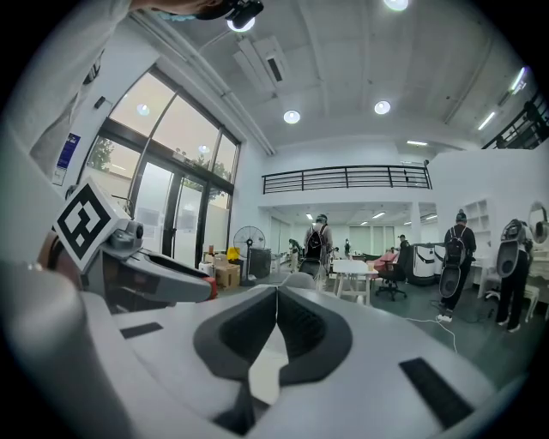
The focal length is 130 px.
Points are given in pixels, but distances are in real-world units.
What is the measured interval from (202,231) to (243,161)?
2.563 meters

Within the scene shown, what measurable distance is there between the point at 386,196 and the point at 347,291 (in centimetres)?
356.6

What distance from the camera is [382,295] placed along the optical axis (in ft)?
6.990

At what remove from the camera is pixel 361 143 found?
157.11 inches

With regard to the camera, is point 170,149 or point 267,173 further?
point 267,173

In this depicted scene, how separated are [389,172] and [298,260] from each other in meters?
5.052

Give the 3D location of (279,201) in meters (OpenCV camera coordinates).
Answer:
(0.097, -0.738, 4.656)

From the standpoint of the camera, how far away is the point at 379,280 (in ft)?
10.036

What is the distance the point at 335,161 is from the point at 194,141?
14.798ft

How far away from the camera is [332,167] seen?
13.748 feet

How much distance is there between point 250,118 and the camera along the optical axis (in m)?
3.477

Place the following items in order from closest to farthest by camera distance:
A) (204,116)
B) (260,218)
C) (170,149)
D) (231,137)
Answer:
(170,149)
(204,116)
(231,137)
(260,218)

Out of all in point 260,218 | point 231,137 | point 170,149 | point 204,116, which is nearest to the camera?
point 170,149

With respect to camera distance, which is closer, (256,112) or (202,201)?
(202,201)

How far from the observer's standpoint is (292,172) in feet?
15.381

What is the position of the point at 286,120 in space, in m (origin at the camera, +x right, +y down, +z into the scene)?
(0.346, -3.370, 3.680)

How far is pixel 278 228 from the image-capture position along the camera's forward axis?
709.0 centimetres

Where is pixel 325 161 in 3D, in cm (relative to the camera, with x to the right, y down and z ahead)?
(180.0, -220.2, 436.0)

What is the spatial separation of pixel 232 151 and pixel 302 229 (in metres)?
5.823

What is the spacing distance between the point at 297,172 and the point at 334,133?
224.1 cm

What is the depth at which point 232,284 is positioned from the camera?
264.8cm

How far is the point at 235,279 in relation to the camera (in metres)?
2.763

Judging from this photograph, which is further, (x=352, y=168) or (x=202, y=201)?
(x=352, y=168)
